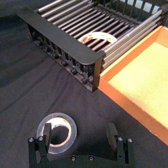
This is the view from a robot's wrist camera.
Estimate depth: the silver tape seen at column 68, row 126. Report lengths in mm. 205 mm
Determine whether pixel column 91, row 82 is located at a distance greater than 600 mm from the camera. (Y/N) N
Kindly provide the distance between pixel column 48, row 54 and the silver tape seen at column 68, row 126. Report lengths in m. 0.187 m
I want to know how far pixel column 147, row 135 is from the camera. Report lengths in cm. 21.7 cm
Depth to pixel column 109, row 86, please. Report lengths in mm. 235 mm
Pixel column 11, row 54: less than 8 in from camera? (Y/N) N
